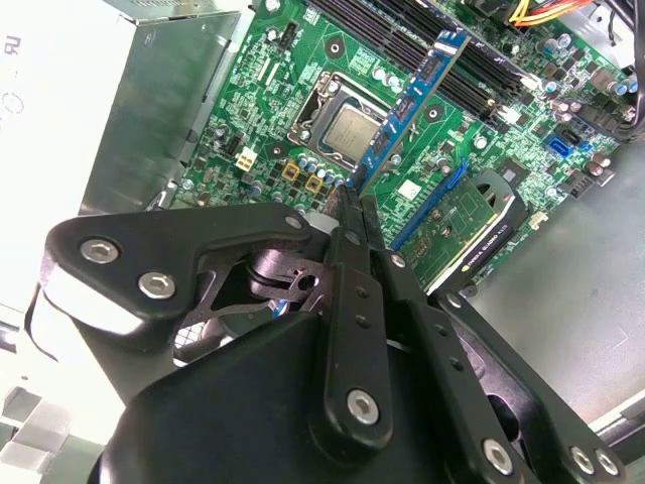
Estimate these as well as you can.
How far would I have to move to get from the processor socket at column 353, row 132 to the spot at pixel column 583, row 66 in a straight line? Tell me briefly. Answer: roughly 14.4 cm
What is the distance between the camera and the processor socket at column 353, row 132? Tell me briefly. Answer: Approximately 26.1 cm.
Estimate the real-world distance between the spot at pixel column 423, row 464 and the spot at pixel column 362, row 453. Tell me briefly. Answer: Approximately 1.6 cm.
how far apart the spot at pixel column 290, row 39 and the spot at pixel column 435, row 222
Tell me briefly. Answer: approx 14.7 cm
Could you check if the spot at pixel column 423, row 464 is closer to the camera than 4.4 cm? Answer: no
How far off is the spot at pixel column 362, row 453 from whoever took this picture? Tell me briefly. Answer: Somewhere near 6.1 cm.
